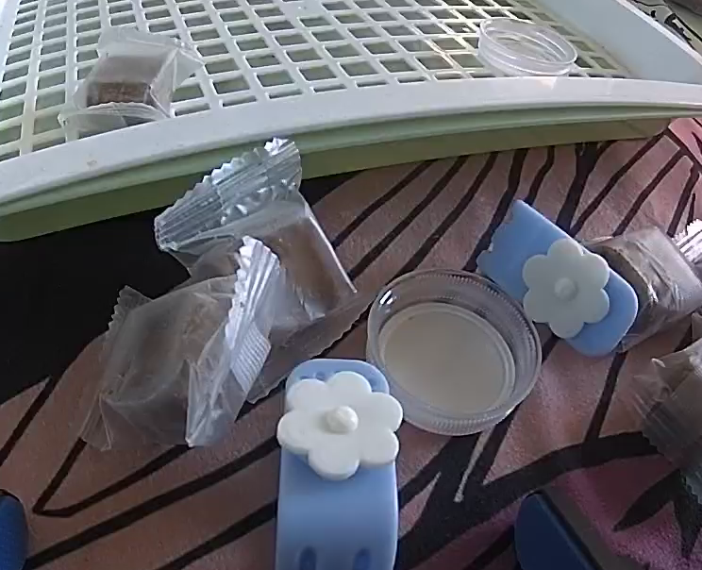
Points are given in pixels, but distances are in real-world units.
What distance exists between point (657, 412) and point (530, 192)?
0.088 meters

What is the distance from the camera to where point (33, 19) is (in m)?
0.234

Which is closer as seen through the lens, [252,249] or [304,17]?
[252,249]

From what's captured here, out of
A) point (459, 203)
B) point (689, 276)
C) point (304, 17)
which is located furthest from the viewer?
point (304, 17)

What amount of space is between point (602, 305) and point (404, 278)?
4.8 centimetres

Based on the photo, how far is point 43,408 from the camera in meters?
0.118

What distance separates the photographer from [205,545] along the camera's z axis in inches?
4.07

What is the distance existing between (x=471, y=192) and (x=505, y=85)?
0.038m

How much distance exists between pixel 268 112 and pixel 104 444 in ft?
0.281

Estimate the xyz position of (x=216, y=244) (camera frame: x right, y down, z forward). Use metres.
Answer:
(-0.028, -0.008, 0.117)

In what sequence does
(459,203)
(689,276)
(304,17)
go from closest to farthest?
1. (689,276)
2. (459,203)
3. (304,17)

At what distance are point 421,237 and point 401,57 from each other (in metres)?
0.090

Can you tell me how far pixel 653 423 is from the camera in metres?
0.126

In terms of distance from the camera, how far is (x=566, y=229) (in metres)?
0.177

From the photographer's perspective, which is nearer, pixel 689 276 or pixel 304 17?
pixel 689 276

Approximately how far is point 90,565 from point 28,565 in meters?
0.014

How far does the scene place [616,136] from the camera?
8.16 inches

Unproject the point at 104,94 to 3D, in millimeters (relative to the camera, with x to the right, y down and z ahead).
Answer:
(-70, -57, 153)

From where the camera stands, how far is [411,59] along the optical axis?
8.40 inches

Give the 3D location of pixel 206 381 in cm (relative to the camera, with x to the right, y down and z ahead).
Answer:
(-2.4, 1.6, 9.5)

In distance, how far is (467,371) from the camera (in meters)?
0.135

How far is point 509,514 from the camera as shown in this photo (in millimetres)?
115

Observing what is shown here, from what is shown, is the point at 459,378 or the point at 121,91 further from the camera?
the point at 121,91
